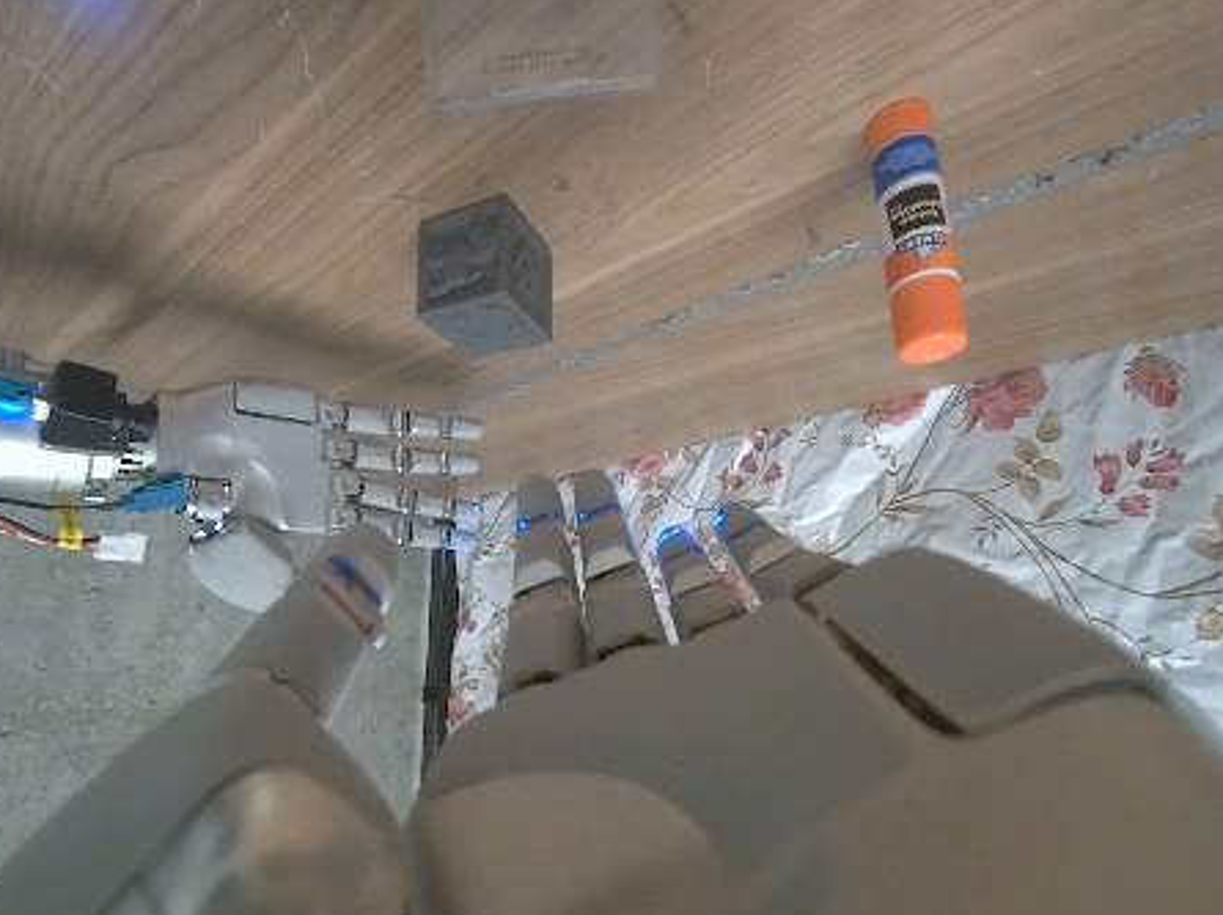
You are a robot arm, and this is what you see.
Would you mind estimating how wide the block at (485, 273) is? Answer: Around 7.2 cm, I'd say.
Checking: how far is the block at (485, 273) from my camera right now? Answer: I'd say 31.5 cm.
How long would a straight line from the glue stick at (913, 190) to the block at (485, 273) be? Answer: About 20.0 cm apart.
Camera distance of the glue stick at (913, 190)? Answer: About 25.9 cm.
